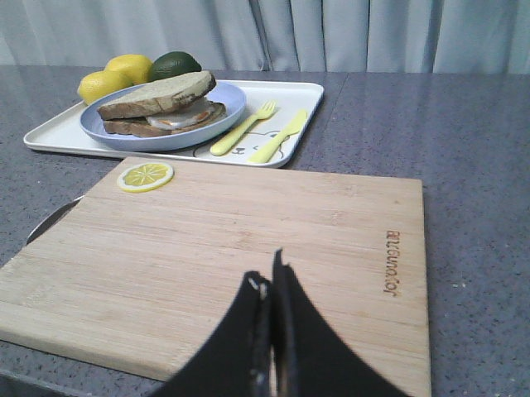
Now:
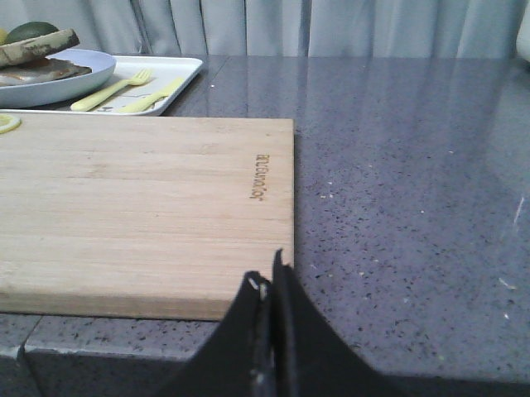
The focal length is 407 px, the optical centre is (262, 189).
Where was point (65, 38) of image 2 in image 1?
[205, 85]
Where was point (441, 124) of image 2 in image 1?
out of view
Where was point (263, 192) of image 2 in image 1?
[396, 284]
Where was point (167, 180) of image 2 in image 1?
[305, 259]
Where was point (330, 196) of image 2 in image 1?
[463, 285]
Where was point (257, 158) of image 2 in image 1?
[388, 235]
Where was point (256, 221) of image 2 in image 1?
[392, 323]
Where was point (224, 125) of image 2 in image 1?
[351, 185]
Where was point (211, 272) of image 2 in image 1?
hidden
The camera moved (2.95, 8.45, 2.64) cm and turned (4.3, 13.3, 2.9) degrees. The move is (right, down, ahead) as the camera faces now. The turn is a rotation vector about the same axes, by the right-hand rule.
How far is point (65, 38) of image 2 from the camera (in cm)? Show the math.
Match in image 1: (205, 85)
Lens distortion: small
Without the rotation = (205, 85) rotated by (-4.3, -13.3, -2.9) degrees = (101, 117)
Shift in y = 117 - 38 = 79 px
Pixels from centre = 117 - 189 = -72 px
Depth = (focal length · move down - pixels from centre · move ahead) / shift = (407 · 8.45 - (-72) · 2.64) / 79 = (3439.15 - (-190.08)) / 79 = 3629.23 / 79 = 45.9 cm
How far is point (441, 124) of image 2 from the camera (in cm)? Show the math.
Match in image 1: out of view, so can't triangulate
Depth by eye ≈ 43.2 cm
